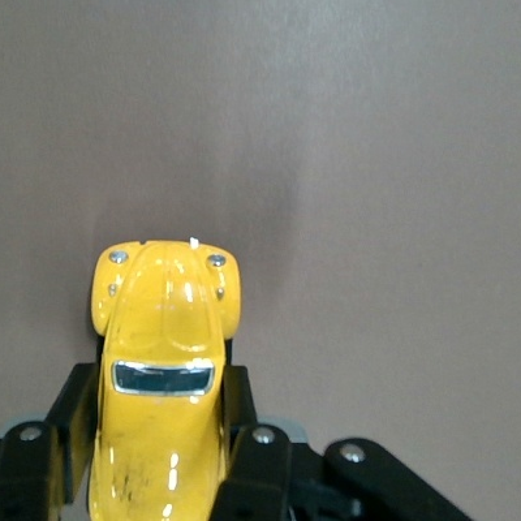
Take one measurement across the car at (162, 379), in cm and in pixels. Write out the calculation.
True size ~ 3.5 cm
Endpoints: (99, 379), (222, 380)
Size in the image = sqrt((222 - 99)**2 + (380 - 379)**2) = 123 px
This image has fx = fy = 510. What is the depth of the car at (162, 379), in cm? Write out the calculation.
Distance from the camera = focal length * true size / size in the image = 510 * 3.5 / 123 = 14.5 cm
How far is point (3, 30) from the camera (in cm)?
17.2
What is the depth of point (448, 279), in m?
0.18
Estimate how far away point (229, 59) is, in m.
0.17
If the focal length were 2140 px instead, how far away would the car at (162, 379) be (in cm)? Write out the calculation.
Distance from the camera = focal length * true size / size in the image = 2140 * 3.5 / 123 = 60.9 cm
